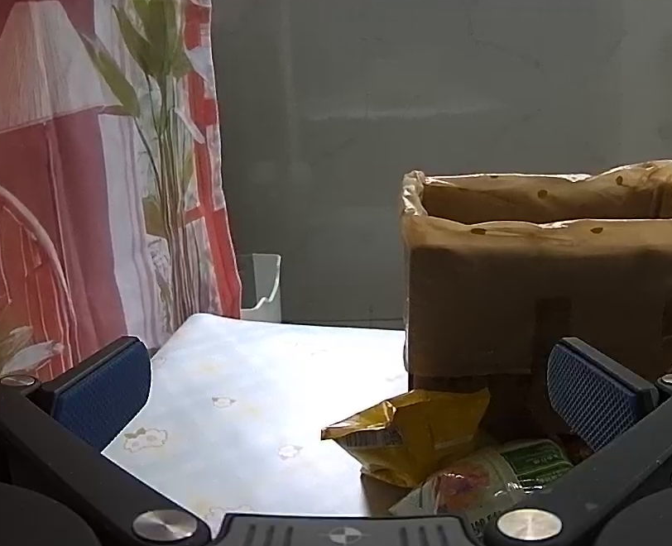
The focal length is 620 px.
Does the photo show a yellow packet?
yes

From the spot at <52, 424>, how far is the spot at <351, 353>? Measure in centimeters. Number only.
65.9

